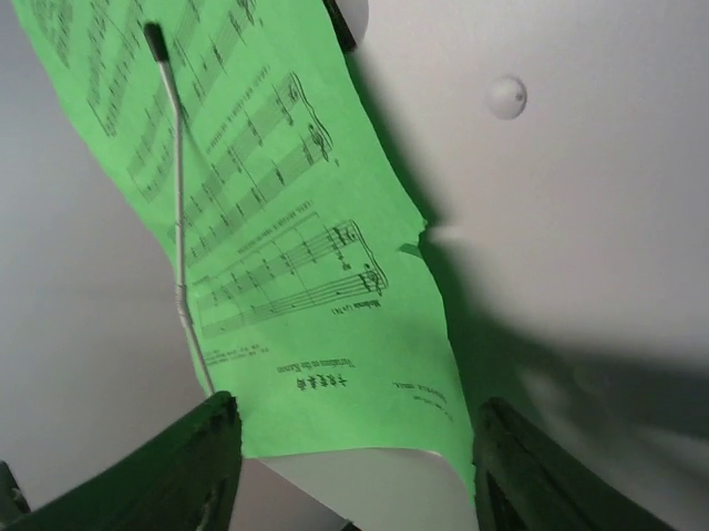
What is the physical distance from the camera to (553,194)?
0.297ft

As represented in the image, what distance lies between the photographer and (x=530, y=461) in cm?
6.7

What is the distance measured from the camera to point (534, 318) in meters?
0.11

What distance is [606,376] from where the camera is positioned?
100 millimetres

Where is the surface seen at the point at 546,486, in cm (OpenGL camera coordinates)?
(2.8, -3.2, -6.2)

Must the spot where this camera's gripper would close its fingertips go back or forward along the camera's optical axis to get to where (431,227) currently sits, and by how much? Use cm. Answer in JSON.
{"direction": "forward", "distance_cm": 2.0}

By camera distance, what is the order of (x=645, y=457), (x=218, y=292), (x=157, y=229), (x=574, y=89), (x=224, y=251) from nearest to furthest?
(x=574, y=89), (x=645, y=457), (x=224, y=251), (x=218, y=292), (x=157, y=229)

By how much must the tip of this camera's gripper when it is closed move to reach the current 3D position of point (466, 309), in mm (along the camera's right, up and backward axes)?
(30, 20, -24)

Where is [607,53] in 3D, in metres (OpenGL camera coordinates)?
(0.044, 0.036, -0.074)

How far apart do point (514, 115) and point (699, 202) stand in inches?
1.44

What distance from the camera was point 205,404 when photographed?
8.6 centimetres

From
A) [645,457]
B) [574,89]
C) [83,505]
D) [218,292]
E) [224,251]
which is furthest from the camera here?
[218,292]

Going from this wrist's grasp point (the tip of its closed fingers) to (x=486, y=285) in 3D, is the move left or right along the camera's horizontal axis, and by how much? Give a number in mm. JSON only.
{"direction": "right", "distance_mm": 33}

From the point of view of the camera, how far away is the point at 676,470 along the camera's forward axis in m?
0.10

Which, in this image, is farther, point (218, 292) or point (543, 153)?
point (218, 292)

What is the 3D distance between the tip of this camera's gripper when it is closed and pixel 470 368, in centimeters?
4.7

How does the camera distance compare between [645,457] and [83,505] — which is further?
[645,457]

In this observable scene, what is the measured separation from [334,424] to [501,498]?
0.387ft

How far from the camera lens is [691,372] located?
0.09 meters

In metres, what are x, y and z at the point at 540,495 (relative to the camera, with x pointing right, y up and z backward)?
(0.028, -0.035, -0.064)

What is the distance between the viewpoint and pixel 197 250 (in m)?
0.23

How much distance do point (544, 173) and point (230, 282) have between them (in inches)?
6.50

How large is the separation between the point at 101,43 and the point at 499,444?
0.23 metres

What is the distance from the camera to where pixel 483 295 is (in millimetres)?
114

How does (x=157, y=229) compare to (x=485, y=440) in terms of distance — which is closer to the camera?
(x=485, y=440)

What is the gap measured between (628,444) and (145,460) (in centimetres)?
10.6

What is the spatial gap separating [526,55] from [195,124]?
0.430 feet
